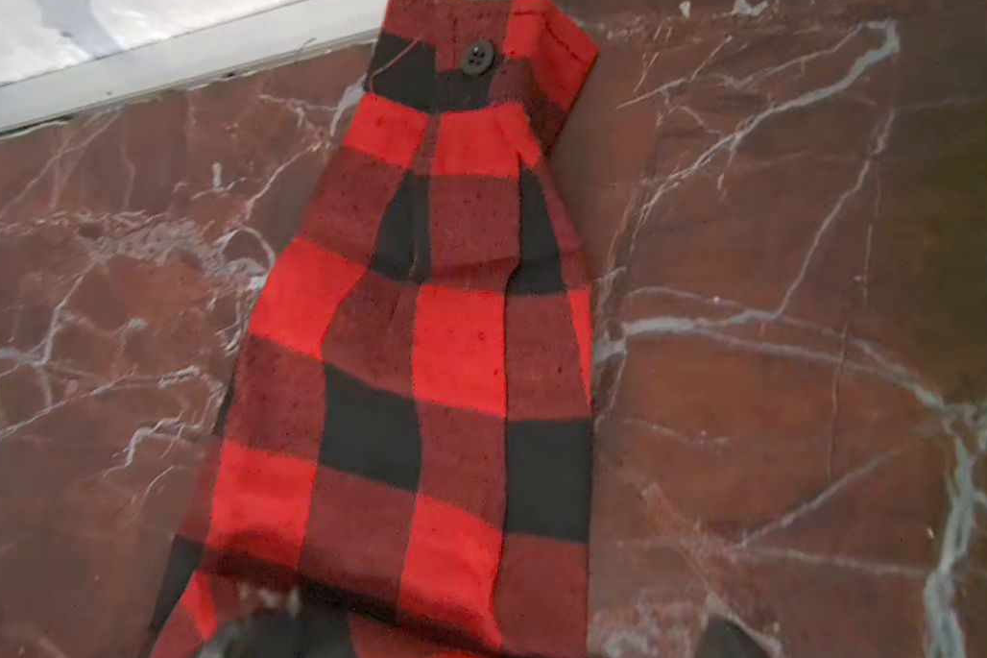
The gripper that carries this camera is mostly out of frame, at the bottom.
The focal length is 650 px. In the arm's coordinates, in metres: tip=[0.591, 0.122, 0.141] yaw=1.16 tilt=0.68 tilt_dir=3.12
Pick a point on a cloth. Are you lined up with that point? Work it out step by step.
Cloth: pixel (394, 480)
Where the gripper would land if lowered straight down: (573, 505)
Error right in the image ~ -0.061 m
Error up in the image ~ 0.005 m
Image right, in the arm's axes = (cos(yaw), sin(yaw)) = (cos(1.16), sin(1.16)) = (0.399, 0.917)
Image up, in the arm's axes = (-sin(yaw), cos(yaw)) = (-0.917, 0.399)
Move = error right * image right + error up * image up = -0.061 * (0.399, 0.917) + 0.005 * (-0.917, 0.399) = (-0.029, -0.054) m
New position = tip + move = (0.591, 0.122) + (-0.029, -0.054) = (0.562, 0.068) m
Length of the move = sqrt((-0.029)**2 + (-0.054)**2) = 0.061 m
Lined up (within 0.02 m)? 0.061 >= 0.02, so no
